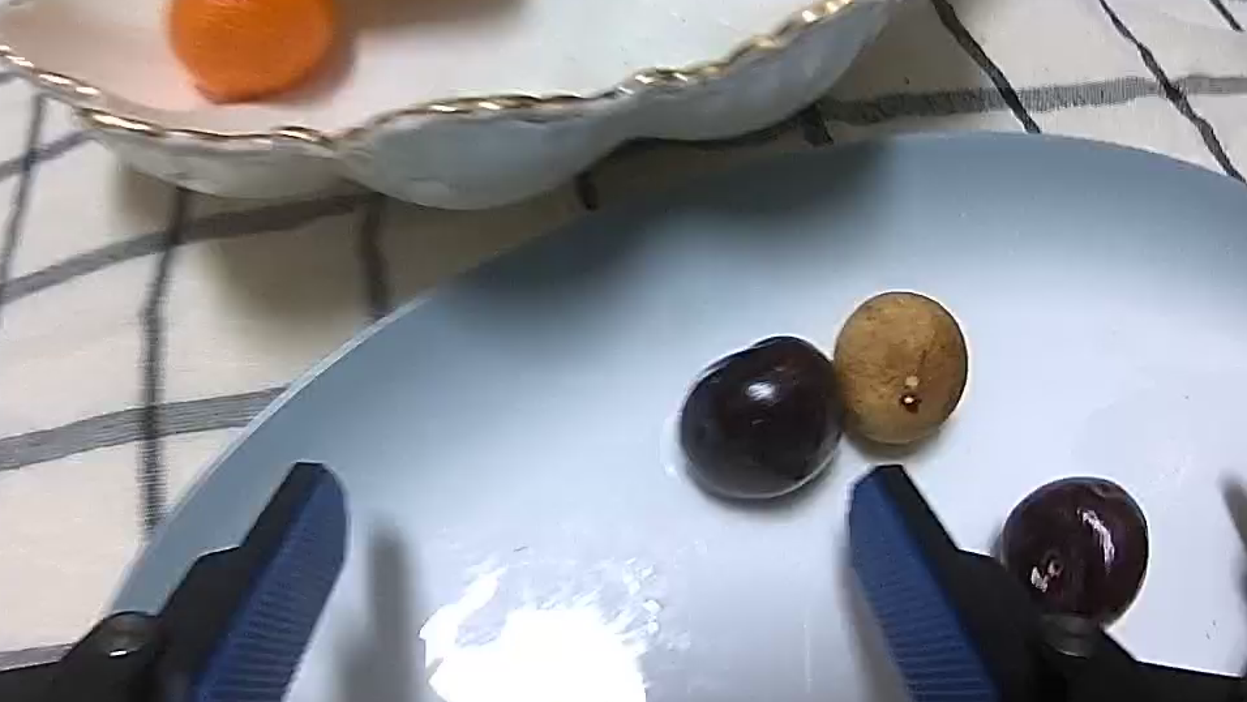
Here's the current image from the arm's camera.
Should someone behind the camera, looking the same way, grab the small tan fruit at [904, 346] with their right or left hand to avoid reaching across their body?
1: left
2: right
2
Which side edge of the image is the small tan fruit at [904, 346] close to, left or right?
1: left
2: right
2
